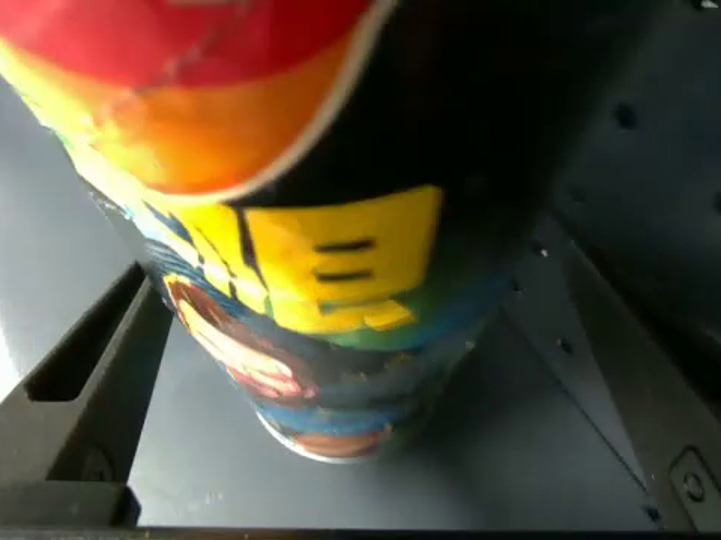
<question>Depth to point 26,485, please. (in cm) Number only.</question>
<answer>5.9</answer>
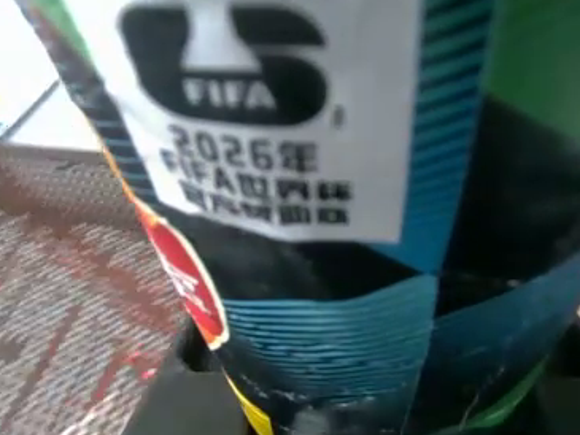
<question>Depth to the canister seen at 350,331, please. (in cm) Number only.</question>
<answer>5.4</answer>
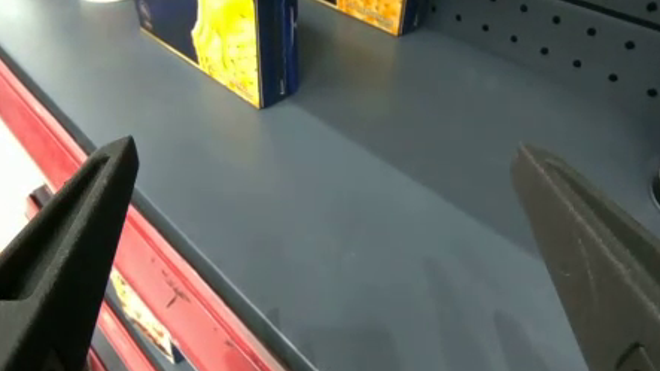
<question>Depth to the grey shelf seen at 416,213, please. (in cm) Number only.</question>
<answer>28.6</answer>
